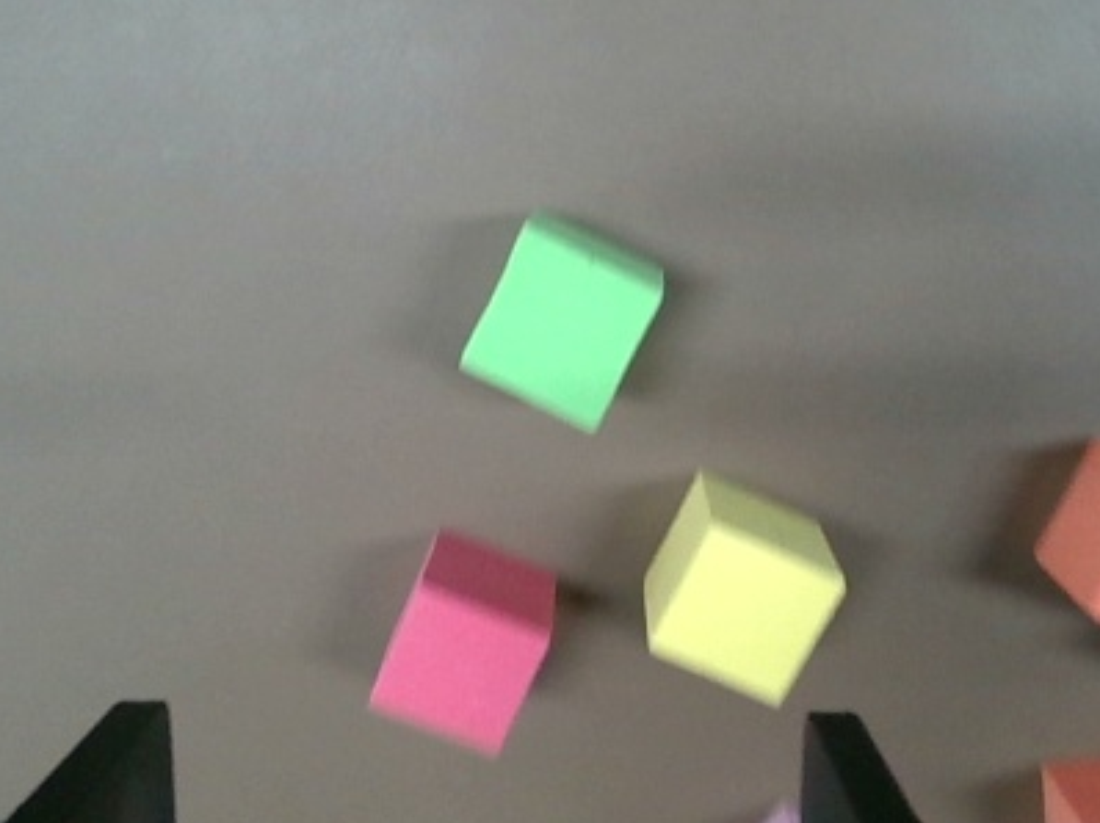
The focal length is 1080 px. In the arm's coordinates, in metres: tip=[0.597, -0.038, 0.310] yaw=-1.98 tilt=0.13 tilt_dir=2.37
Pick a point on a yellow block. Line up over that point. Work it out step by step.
Yellow block: pixel (747, 586)
Going straight down, the gripper lands at: (558, 388)
Gap right in the picture ≈ 0.073 m
Gap up in the picture ≈ -0.081 m
Picture right, in the arm's axes = (cos(yaw), sin(yaw)) = (cos(-1.98), sin(-1.98)) = (-0.398, -0.917)
Picture up, in the arm's axes = (-sin(yaw), cos(yaw)) = (0.917, -0.398)
Move = gap right × picture right + gap up × picture up = 0.073 × (-0.398, -0.917) + (-0.081) × (0.917, -0.398) = (-0.103, -0.035) m
Target = tip + move = (0.597, -0.038) + (-0.103, -0.035) = (0.494, -0.073) m
Distance to move = √((-0.103)² + (-0.035)²) = 0.109 m
Lined up before the move (within 0.02 m)? 0.109 ≥ 0.02, so no
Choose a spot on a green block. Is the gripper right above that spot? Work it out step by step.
Green block: pixel (567, 316)
Going straight down, the gripper lands at: (558, 388)
Gap right in the picture ≈ 0.004 m
Gap up in the picture ≈ 0.028 m
Picture right, in the arm's axes = (cos(yaw), sin(yaw)) = (cos(-1.98), sin(-1.98)) = (-0.398, -0.917)
Picture up, in the arm's axes = (-sin(yaw), cos(yaw)) = (0.917, -0.398)
Move = gap right × picture right + gap up × picture up = 0.004 × (-0.398, -0.917) + 0.028 × (0.917, -0.398) = (0.024, -0.015) m
Target = tip + move = (0.597, -0.038) + (0.024, -0.015) = (0.621, -0.053) m
Distance to move = √(0.024² + (-0.015)²) = 0.028 m
Lined up (within 0.02 m)? 0.028 ≥ 0.02, so no
